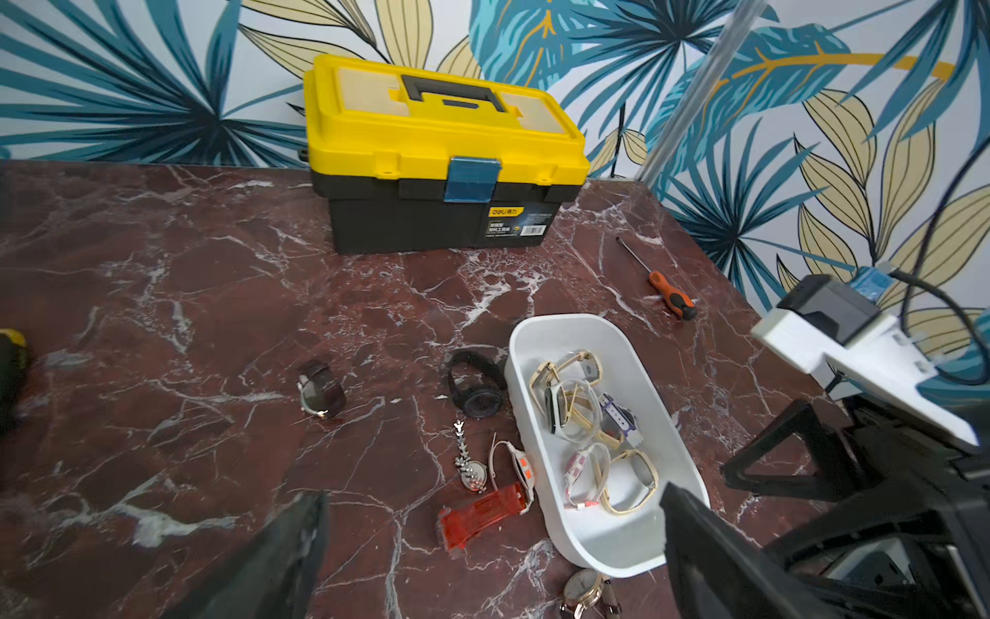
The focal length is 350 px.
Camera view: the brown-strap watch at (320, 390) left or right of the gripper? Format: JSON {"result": "left"}
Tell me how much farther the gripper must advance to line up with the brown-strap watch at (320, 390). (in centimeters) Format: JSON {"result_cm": 17.8}
